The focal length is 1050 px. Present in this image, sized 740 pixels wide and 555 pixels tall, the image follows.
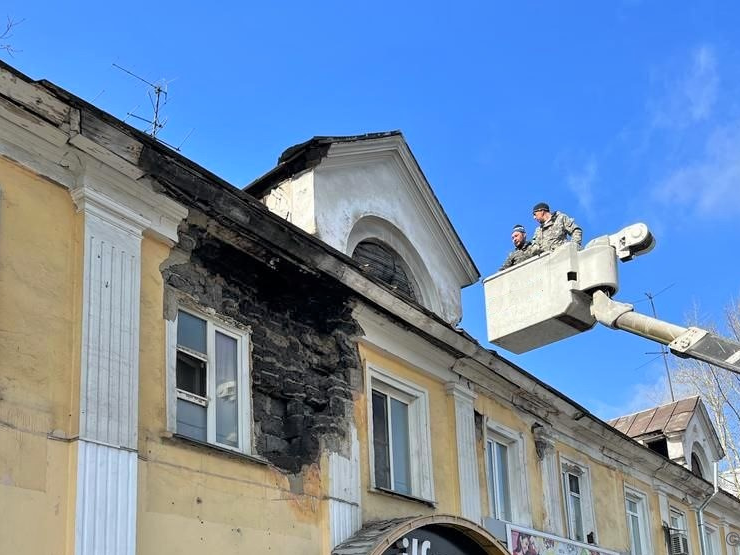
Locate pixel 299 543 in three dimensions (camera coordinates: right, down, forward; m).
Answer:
(-0.69, 2.60, 10.25)

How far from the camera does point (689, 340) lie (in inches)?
284

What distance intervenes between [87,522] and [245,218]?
11.4 feet

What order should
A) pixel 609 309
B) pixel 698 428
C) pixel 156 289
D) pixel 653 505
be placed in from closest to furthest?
1. pixel 609 309
2. pixel 156 289
3. pixel 653 505
4. pixel 698 428

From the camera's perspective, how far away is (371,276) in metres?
11.9

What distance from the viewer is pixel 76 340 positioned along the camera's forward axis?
841 cm

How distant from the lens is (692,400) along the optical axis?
80.4 feet

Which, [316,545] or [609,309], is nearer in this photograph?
[609,309]

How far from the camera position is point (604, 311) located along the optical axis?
24.2 ft

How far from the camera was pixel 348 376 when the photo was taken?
11.7 m

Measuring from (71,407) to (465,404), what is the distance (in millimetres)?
6817

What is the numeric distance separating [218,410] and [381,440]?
2.89m

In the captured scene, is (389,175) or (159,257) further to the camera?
(389,175)

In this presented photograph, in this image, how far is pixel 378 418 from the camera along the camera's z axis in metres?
12.4

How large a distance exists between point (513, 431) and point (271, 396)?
18.3 ft

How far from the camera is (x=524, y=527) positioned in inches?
566

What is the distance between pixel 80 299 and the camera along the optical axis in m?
8.53

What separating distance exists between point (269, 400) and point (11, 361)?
3.31 meters

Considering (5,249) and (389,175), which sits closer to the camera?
(5,249)

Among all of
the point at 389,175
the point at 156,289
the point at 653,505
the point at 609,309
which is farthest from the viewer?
the point at 653,505

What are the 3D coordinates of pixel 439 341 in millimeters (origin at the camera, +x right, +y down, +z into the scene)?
(881, 811, 13299)

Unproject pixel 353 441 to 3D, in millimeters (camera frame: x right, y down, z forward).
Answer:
(-182, 1804, 11539)

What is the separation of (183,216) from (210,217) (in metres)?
0.32
